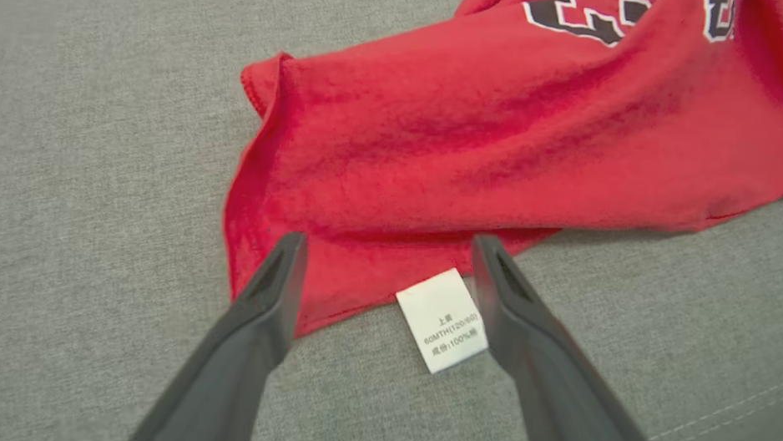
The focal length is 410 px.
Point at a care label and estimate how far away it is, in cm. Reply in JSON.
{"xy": [441, 330], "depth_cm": 15.2}
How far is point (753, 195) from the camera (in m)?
0.181
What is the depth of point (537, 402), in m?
0.068
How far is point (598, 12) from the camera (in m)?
0.197
